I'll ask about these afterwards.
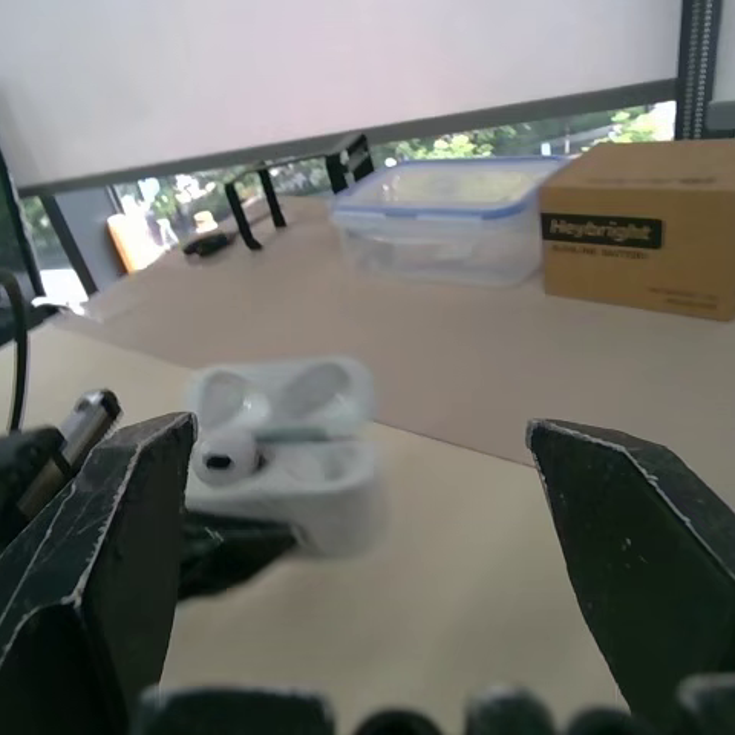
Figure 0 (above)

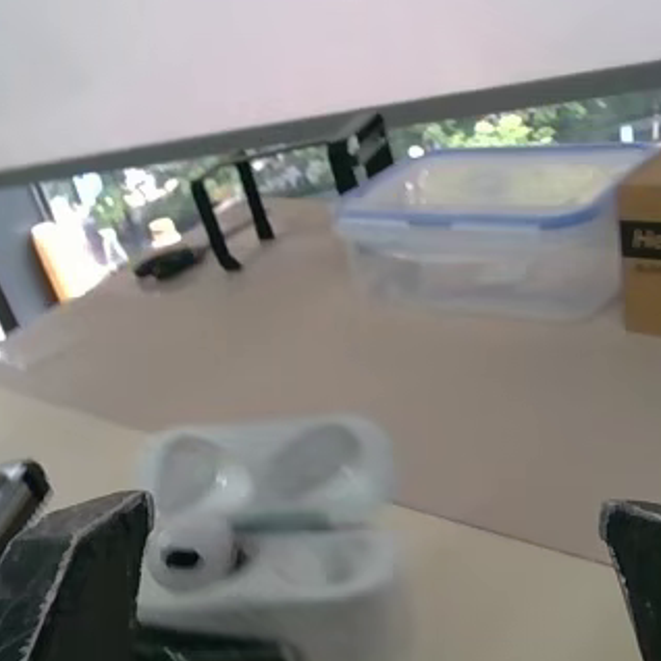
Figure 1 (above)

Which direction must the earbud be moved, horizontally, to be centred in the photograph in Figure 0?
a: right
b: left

a

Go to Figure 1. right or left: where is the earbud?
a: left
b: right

a

